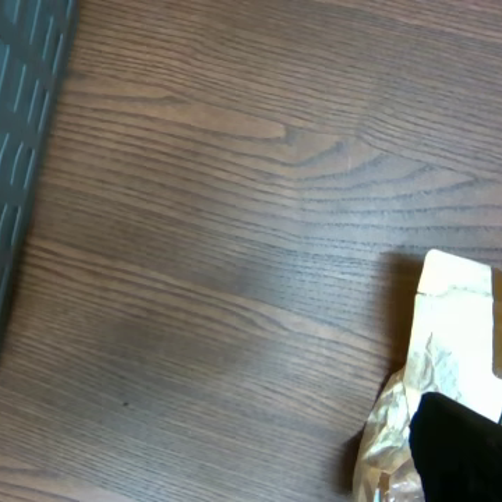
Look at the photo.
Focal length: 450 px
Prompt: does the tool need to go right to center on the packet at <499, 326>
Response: Yes.

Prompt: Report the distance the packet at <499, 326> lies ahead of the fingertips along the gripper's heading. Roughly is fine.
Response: 141 millimetres.

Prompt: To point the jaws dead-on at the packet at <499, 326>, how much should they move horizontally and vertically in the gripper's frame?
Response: Right: 176 millimetres; down: 79 millimetres.

